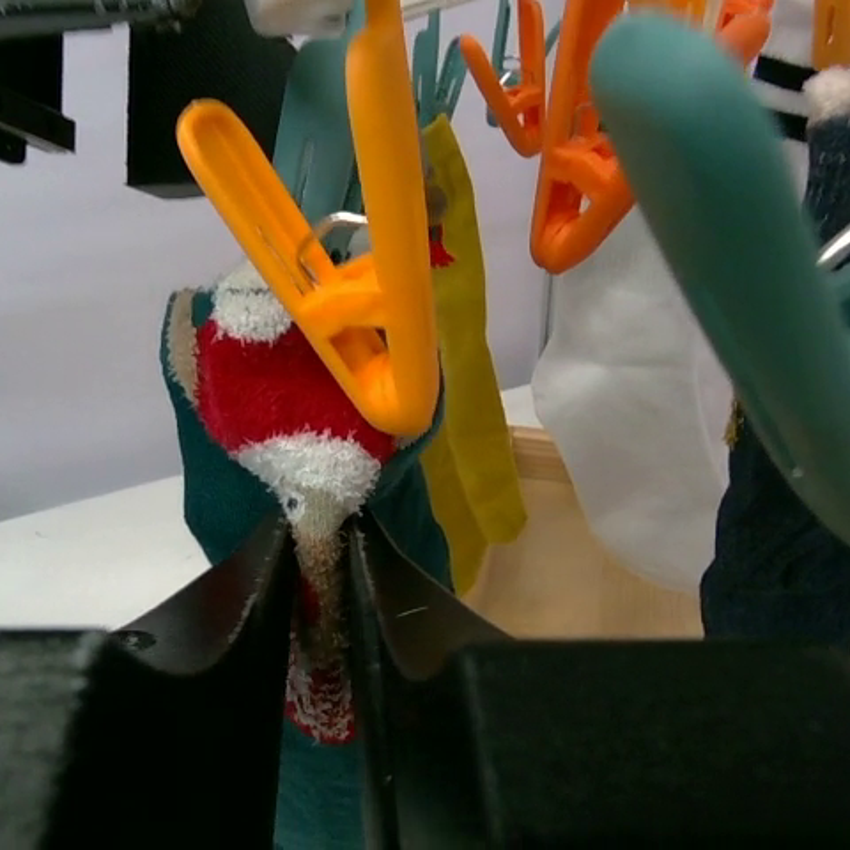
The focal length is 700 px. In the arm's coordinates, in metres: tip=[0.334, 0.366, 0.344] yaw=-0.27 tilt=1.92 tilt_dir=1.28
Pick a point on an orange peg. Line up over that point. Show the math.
Orange peg: at (372, 301)
Where the gripper would land: (321, 508)
Offset right in the picture ≈ 0.012 m
Offset up in the picture ≈ -0.014 m (measured parallel to the ground, though from here the point appears above the landing spot)
Picture right, in the arm's axes = (cos(yaw), sin(yaw)) = (cos(-0.27), sin(-0.27)) = (0.964, -0.267)
Picture up, in the arm's axes = (-sin(yaw), cos(yaw)) = (0.267, 0.964)
Move = offset right × picture right + offset up × picture up = 0.012 × (0.964, -0.267) + (-0.014) × (0.267, 0.964) = (0.008, -0.017) m
Target = tip + move = (0.334, 0.366) + (0.008, -0.017) = (0.342, 0.349) m
Distance to move = √(0.008² + (-0.017)²) = 0.019 m
Lined up before moving (within 0.02 m)? 0.019 < 0.02, so yes
